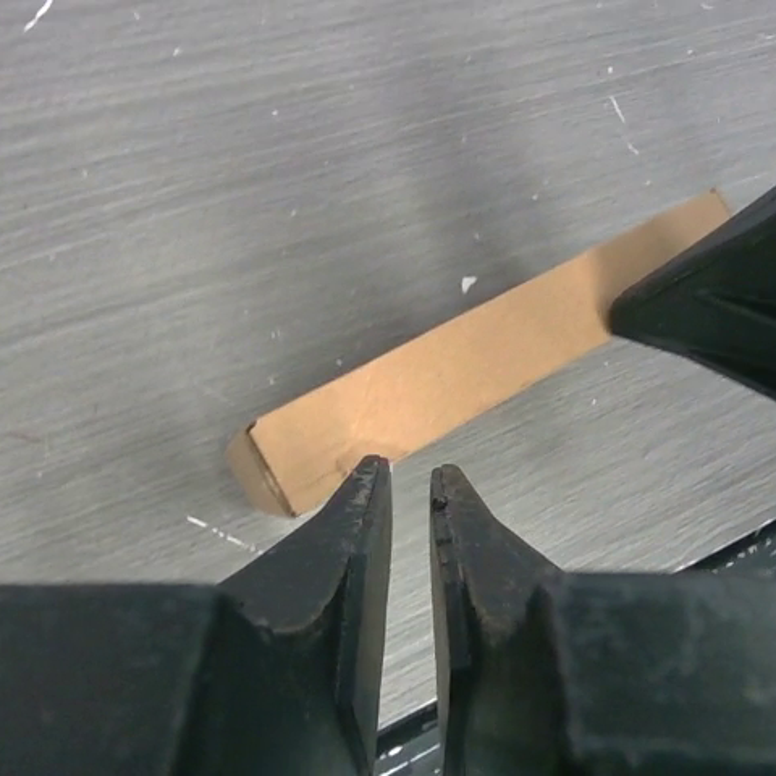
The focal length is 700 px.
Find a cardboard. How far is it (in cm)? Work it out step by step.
Position in the image: (411, 395)
Endpoints: (466, 313), (509, 396)
Size in pixels = sqrt((509 - 466)^2 + (396 - 313)^2) = 93 px
Physical size: about 3.0 cm
Depth = focal length * physical size / size in pixels = 700 * 3.0 / 93 = 22.6 cm
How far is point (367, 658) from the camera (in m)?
0.088
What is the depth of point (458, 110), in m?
0.385
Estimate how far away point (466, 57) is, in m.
0.391
